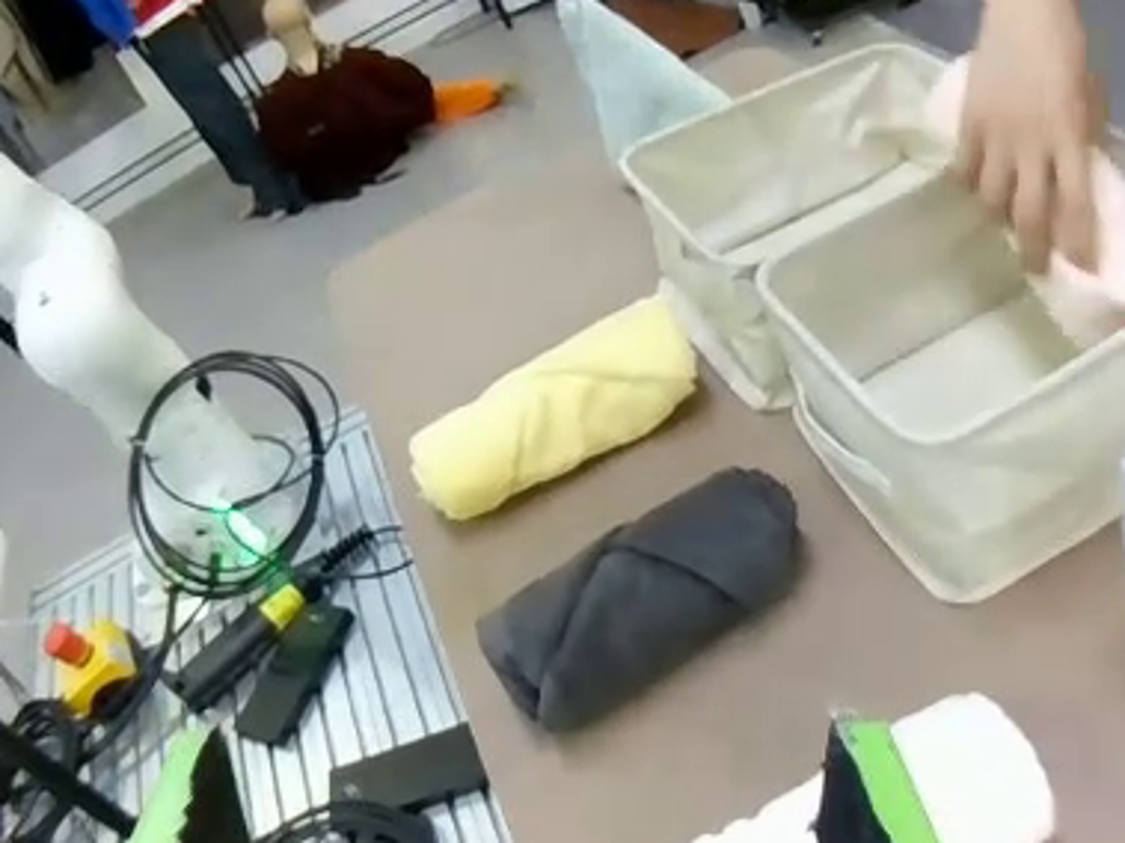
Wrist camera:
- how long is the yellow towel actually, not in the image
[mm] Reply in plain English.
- The span of the yellow towel along its longest direction is 220 mm.
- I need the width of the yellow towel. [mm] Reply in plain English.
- A grasp on the yellow towel requires a jaw opening of about 81 mm.
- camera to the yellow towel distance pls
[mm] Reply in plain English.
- From the lens, the yellow towel is about 775 mm away.
